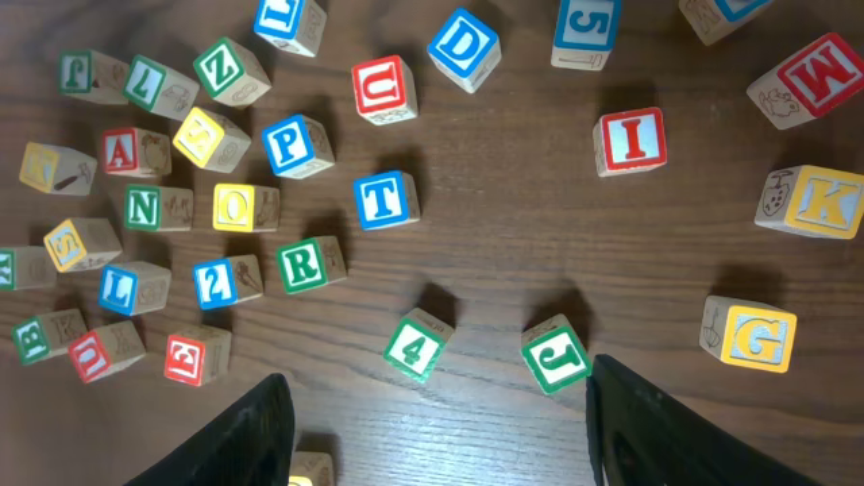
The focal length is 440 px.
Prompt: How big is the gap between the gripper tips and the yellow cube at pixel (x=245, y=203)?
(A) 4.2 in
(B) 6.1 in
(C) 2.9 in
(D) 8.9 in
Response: (D) 8.9 in

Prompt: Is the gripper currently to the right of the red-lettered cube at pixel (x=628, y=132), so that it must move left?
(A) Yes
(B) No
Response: (B) No

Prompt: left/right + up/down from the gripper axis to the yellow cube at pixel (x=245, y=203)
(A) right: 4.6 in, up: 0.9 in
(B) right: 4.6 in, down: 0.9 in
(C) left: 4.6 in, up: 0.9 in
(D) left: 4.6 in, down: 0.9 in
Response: (D) left: 4.6 in, down: 0.9 in

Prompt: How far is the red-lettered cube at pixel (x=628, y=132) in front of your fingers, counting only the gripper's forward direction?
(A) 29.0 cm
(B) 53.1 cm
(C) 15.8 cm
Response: (C) 15.8 cm

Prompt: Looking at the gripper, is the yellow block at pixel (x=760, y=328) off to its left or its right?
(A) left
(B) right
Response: (B) right

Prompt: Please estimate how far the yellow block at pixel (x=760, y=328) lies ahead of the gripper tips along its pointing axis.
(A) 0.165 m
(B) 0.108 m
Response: (B) 0.108 m

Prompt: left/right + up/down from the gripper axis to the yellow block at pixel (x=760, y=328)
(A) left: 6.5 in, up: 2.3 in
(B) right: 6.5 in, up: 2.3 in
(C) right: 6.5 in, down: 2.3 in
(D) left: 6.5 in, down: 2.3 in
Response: (C) right: 6.5 in, down: 2.3 in

